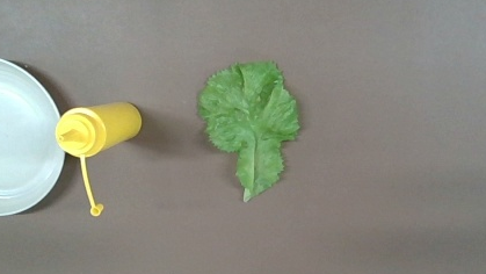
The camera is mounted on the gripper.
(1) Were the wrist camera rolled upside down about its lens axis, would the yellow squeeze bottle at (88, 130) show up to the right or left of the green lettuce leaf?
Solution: right
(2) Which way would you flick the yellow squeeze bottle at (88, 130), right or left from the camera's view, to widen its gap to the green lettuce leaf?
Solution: left
